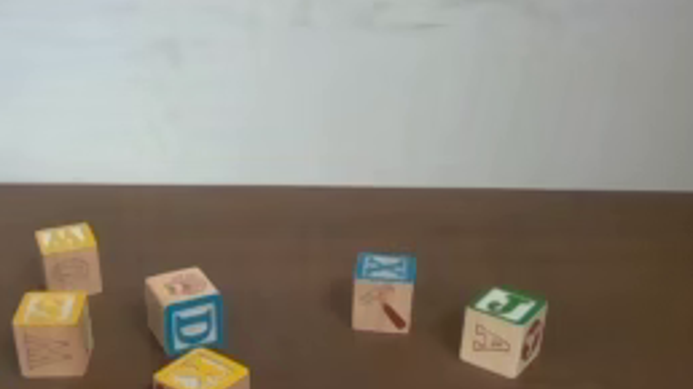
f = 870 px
i need the depth for the surface at (x=366, y=288)
Measure in millimeters. Answer in a sentence.
=> The depth is 450 millimeters.
I want to know how far the surface at (x=369, y=167) is from the camera. Measure in millimeters. Tell me briefly.
=> 625 millimeters or so.
Which has the larger distance to the camera, the surface at (x=146, y=245) or the surface at (x=471, y=132)? Answer in a sentence.
=> The surface at (x=471, y=132) is the more distant one.
Tell me how far into the scene the surface at (x=632, y=245) sits, measured from the camera. Measure in millimeters. Tell me briefly.
=> Around 564 millimeters.
What's the depth of the surface at (x=546, y=164) in this frame in millimeters? Answer in a sentence.
=> That's 632 millimeters.
What depth does the camera see the surface at (x=68, y=347) at in millimeters? Tell me briefly.
=> Maybe 400 millimeters.
